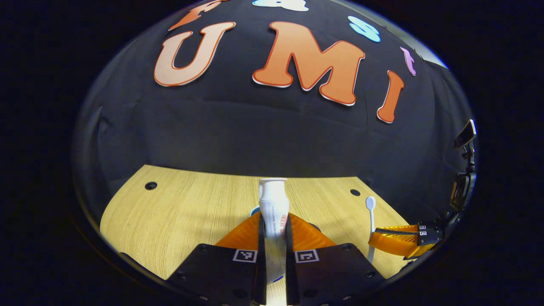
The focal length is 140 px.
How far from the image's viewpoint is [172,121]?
392 mm

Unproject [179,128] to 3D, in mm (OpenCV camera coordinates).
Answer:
(-344, -116, 413)

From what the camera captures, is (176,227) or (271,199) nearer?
(271,199)

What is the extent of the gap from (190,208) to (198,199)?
2.24 inches

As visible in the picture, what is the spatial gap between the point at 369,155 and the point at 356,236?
50.3cm

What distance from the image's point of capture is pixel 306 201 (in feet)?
1.55

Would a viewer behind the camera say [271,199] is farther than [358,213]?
No

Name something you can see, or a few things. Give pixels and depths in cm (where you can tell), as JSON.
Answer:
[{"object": "white toothbrush", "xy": [371, 208]}, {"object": "wooden desktop", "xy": [187, 208], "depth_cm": 33.8}]

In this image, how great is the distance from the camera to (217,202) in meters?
0.40

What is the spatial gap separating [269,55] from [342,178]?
2.415ft

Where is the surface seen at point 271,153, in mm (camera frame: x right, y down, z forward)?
(-1, -10, 524)

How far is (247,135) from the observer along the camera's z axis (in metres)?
0.47

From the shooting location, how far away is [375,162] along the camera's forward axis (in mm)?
643

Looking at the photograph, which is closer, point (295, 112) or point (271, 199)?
point (271, 199)

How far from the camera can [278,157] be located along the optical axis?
0.54m

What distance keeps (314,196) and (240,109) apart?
18.28 inches

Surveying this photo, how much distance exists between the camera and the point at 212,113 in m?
0.41

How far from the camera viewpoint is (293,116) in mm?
452
